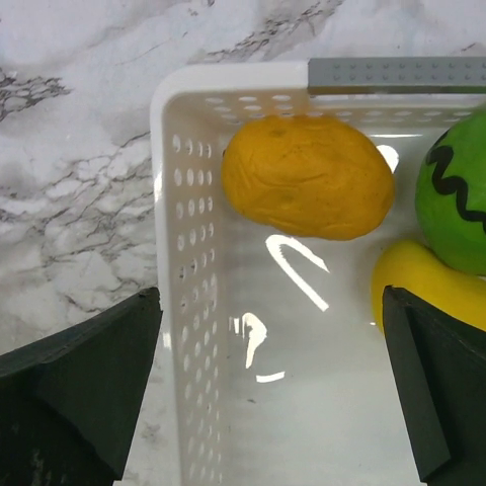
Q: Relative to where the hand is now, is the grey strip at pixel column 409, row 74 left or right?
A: right
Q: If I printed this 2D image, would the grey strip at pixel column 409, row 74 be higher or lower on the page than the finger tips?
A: higher
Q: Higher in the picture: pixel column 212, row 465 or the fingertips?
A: the fingertips
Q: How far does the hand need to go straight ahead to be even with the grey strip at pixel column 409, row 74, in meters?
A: around 0.069m
